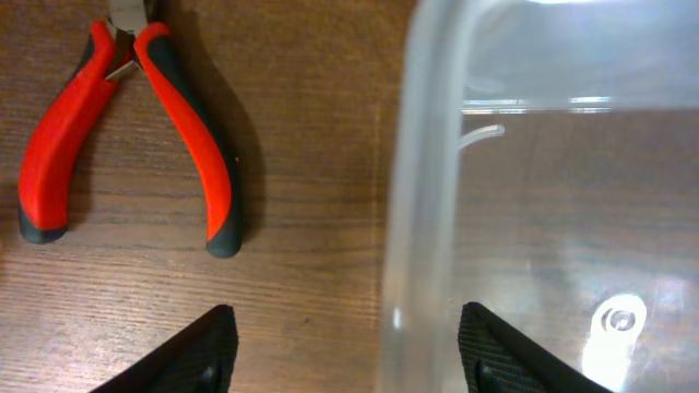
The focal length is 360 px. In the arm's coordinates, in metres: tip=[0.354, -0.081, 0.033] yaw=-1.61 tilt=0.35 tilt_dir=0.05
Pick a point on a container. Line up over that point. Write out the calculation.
Container: pixel (544, 212)
Spot straight below the gripper: (351, 272)
Offset right in the picture ≈ 0.073 m
Offset up in the picture ≈ 0.025 m
Picture right, in the arm's axes = (cos(yaw), sin(yaw)) = (cos(-1.61), sin(-1.61)) = (-0.039, -0.999)
Picture up, in the arm's axes = (-sin(yaw), cos(yaw)) = (0.999, -0.039)
Move = offset right × picture right + offset up × picture up = 0.073 × (-0.039, -0.999) + 0.025 × (0.999, -0.039) = (0.022, -0.074) m
Target = tip + move = (0.354, -0.081) + (0.022, -0.074) = (0.376, -0.155) m
Distance to move = √(0.022² + (-0.074)²) = 0.077 m
Lined up to begin with (within 0.02 m)? 0.077 ≥ 0.02, so no
